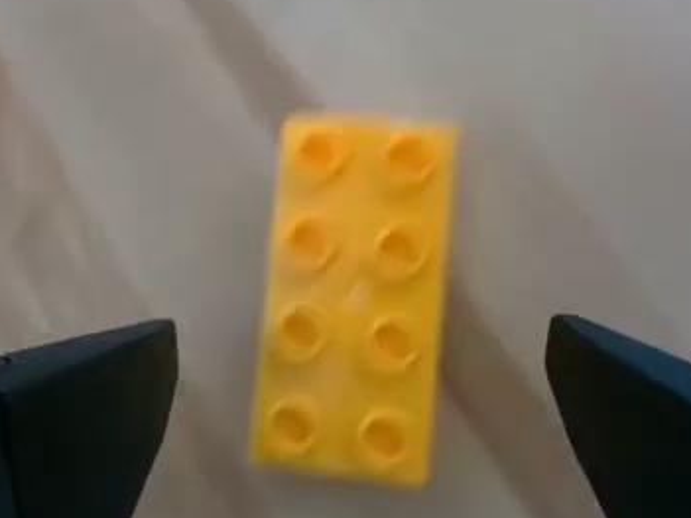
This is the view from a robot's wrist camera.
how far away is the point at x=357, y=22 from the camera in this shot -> 5.4 inches
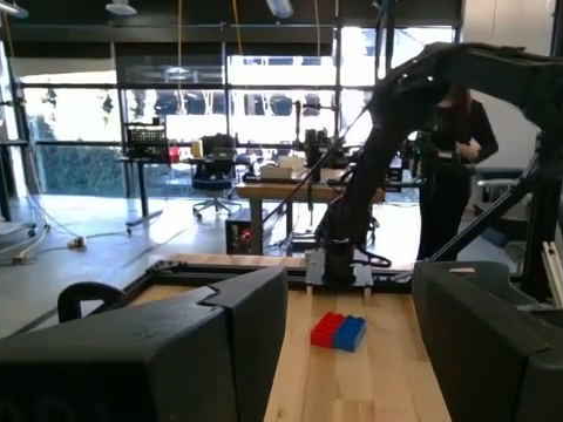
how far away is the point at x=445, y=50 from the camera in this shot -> 15.9 inches
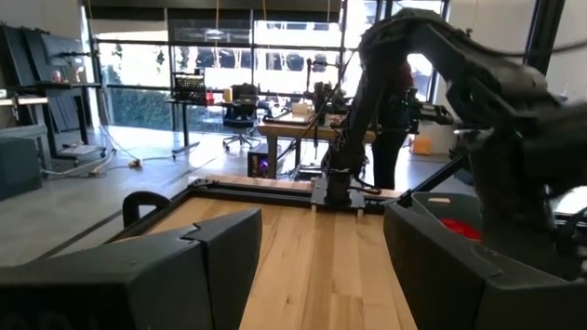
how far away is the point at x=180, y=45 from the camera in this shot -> 179.2 inches
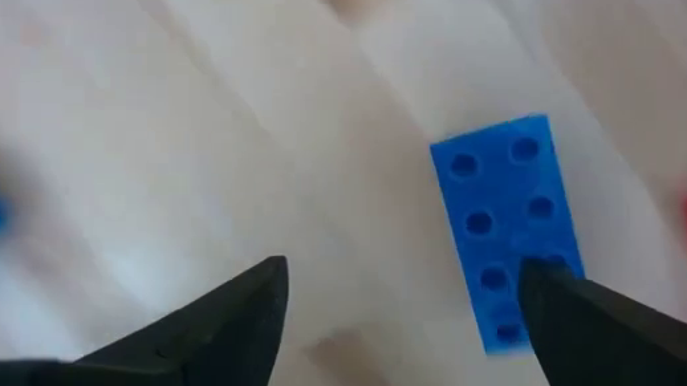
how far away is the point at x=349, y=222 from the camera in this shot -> 5.8 inches
